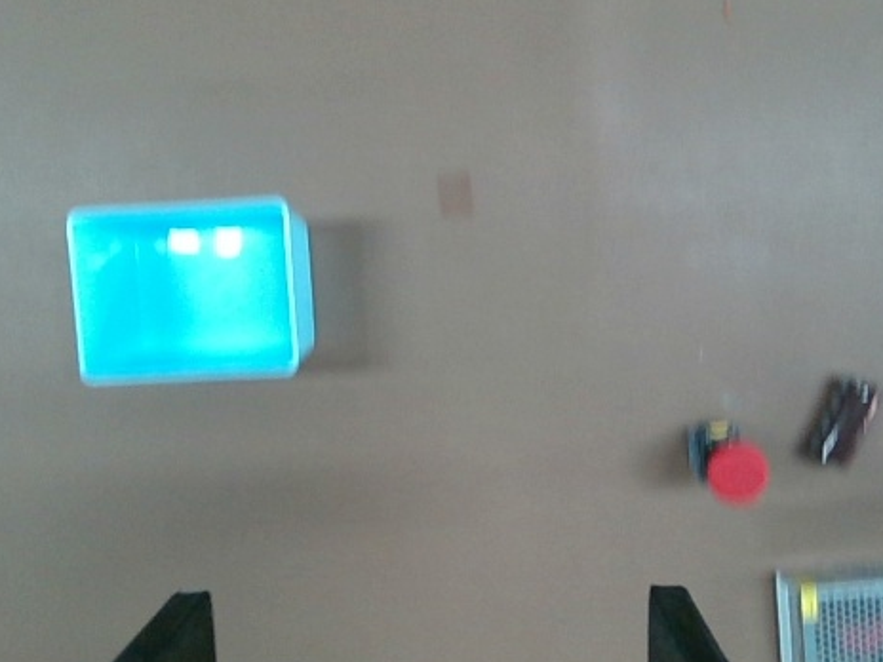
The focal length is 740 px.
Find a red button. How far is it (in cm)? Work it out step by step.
Location: (739, 463)
Edges: (738, 442), (738, 503)
Size in pixels = 503 - 442 = 61 px
Actual size ≈ 3.9 cm
Depth = focal length * actual size / size in pixels = 740 * 3.9 / 61 = 47.3 cm
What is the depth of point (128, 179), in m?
0.535
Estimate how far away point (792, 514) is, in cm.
54.1
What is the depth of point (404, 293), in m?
0.536
